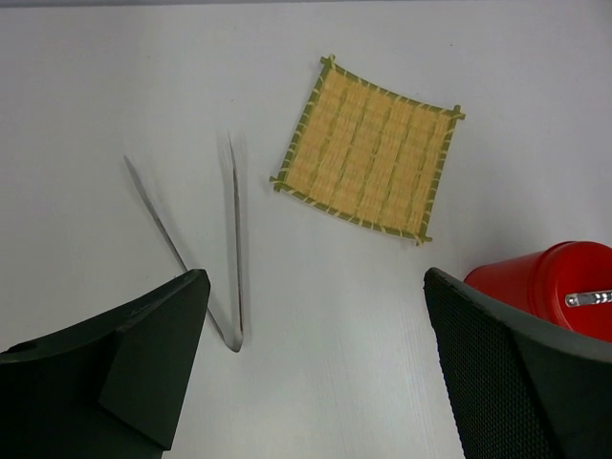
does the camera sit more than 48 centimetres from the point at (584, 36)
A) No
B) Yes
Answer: B)
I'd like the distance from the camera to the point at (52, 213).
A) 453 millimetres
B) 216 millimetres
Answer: A)
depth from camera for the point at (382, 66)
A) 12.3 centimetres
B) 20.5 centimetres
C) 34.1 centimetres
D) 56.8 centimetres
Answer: D)
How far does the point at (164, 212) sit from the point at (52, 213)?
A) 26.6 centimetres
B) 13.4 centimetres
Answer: B)
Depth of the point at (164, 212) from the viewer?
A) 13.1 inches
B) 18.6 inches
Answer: B)
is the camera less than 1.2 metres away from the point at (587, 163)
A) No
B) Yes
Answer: B)
